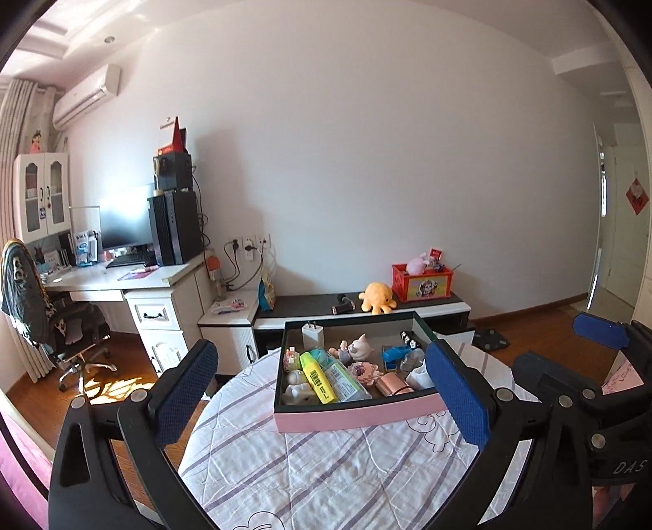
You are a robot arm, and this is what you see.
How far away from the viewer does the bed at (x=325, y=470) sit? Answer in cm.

23.2 cm

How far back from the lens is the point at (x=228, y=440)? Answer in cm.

26.7 cm

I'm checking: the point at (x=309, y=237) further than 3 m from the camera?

no

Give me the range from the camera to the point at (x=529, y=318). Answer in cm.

167.1 cm

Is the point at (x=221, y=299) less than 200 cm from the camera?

yes

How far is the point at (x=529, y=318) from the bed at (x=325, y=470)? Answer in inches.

91.6 in

